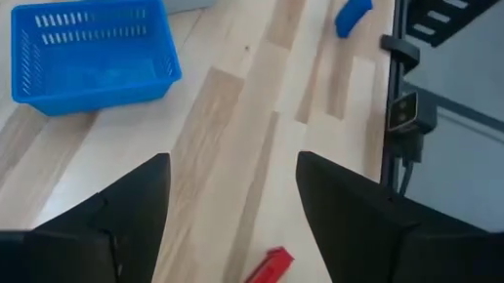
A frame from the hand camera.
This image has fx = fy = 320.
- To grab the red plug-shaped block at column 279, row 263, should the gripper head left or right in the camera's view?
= right
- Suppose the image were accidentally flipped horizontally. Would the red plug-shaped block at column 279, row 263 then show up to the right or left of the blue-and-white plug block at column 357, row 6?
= right
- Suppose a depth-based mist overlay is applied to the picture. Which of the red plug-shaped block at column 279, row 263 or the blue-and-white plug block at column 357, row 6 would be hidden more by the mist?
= the blue-and-white plug block
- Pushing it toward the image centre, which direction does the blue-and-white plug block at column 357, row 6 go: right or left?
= left
